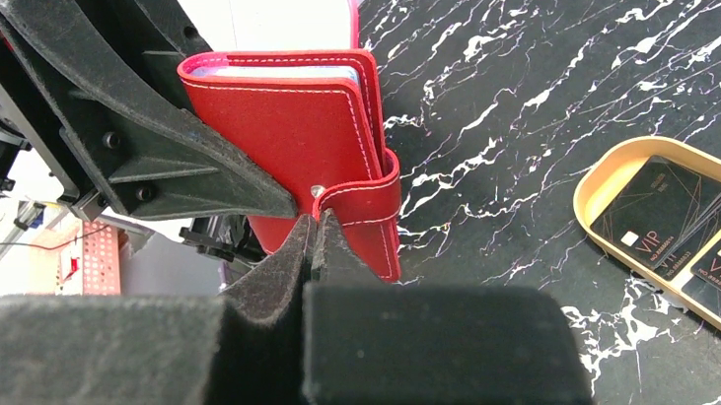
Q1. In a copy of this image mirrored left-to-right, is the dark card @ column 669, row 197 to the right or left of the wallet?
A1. left

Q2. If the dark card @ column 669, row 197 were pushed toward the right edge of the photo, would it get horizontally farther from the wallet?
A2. yes

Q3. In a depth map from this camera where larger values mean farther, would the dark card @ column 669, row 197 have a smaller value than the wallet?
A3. no

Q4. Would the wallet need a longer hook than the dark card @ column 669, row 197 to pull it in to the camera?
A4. no

